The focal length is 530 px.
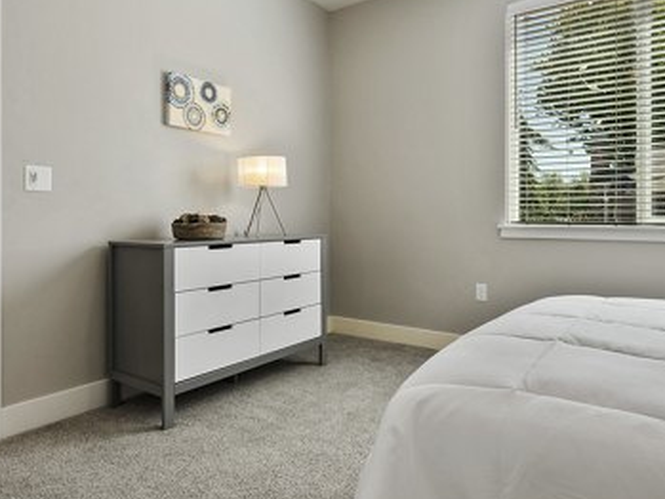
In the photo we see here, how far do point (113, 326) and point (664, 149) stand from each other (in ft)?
10.1

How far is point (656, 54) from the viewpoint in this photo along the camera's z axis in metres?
2.95

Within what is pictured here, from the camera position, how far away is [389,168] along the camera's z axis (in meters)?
3.93

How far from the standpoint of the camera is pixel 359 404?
108 inches

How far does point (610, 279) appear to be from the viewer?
314 cm

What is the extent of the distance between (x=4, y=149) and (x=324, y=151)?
244cm

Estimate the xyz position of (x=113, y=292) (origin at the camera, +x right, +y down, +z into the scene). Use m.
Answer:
(-1.11, 0.21, 2.64)

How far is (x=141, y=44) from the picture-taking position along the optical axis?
9.03 ft

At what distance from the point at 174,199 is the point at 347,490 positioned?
1856mm

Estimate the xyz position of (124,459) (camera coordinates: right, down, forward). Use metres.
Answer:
(-0.82, 0.81, 2.10)

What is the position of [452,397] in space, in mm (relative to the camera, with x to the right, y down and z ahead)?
(245, 300, 1138)

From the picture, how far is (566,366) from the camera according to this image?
1254 mm

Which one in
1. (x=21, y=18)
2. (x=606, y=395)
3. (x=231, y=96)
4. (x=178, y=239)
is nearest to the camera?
(x=606, y=395)

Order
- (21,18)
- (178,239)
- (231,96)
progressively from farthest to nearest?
(231,96), (178,239), (21,18)

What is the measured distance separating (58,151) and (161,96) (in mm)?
703

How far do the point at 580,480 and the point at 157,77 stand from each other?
8.94ft

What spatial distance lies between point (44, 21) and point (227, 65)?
1.20 meters

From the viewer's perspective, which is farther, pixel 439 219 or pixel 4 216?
pixel 439 219

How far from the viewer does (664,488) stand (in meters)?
0.90

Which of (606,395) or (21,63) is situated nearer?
(606,395)

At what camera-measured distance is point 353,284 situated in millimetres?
4192

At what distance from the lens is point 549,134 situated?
3314 mm

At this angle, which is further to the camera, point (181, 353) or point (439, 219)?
point (439, 219)
